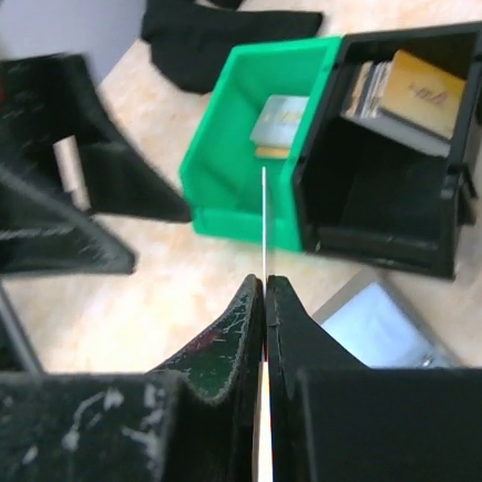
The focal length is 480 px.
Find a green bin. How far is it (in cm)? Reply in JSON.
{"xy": [286, 67], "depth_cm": 44.8}
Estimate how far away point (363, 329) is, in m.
0.343
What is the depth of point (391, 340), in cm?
33.4
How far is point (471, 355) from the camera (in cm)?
32.2
